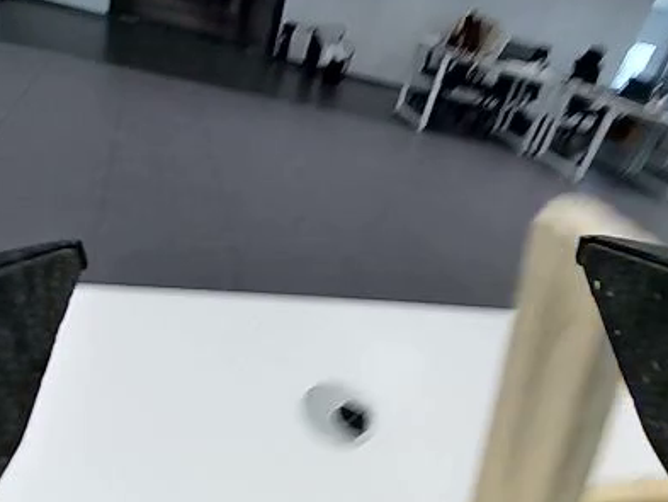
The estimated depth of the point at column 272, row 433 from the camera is 13.6 in.
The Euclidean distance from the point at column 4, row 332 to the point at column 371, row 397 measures 13.4 in.
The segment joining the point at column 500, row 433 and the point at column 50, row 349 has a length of 3.9 in.
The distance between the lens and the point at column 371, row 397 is 15.7 in.
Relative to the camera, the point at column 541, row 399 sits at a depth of 4.4 in.
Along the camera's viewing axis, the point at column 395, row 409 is 15.5 in out.
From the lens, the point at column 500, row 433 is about 4.8 in away.
